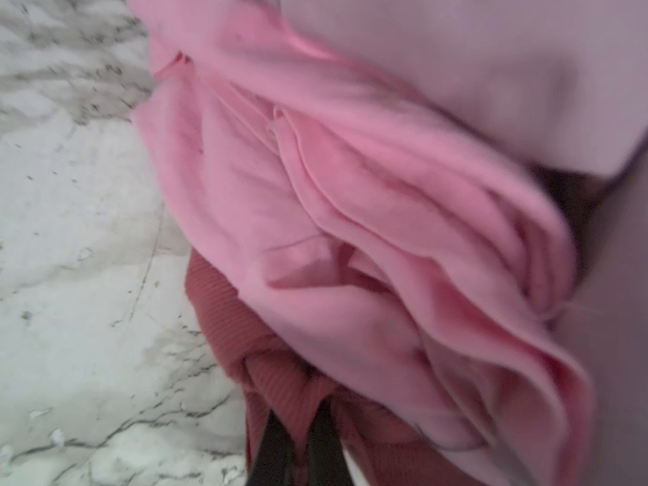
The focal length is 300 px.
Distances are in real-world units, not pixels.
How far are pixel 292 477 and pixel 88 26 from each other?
0.206 metres

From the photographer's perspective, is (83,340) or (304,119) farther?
(83,340)

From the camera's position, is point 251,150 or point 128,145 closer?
point 251,150

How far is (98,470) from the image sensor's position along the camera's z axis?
11.2cm

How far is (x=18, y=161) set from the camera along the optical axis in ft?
0.418

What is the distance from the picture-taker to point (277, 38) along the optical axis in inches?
3.60

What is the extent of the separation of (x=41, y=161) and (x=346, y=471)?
0.168 m

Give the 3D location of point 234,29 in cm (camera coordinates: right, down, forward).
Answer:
(-2.9, -6.4, 9.3)

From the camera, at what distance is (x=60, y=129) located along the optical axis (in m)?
0.133

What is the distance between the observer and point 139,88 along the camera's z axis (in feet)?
0.468

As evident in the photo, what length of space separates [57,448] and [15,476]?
0.016 meters

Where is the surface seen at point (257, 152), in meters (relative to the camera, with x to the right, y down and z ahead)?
(-0.022, -0.028, 0.097)

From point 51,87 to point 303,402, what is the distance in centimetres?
17.7

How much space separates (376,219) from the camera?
0.083 m

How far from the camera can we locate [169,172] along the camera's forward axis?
0.348 ft

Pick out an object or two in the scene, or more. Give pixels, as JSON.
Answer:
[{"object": "mauve cloth", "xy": [492, 67]}, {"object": "pink cloth", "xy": [351, 254]}]

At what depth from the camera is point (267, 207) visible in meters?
0.092

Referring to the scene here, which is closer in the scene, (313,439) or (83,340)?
(313,439)
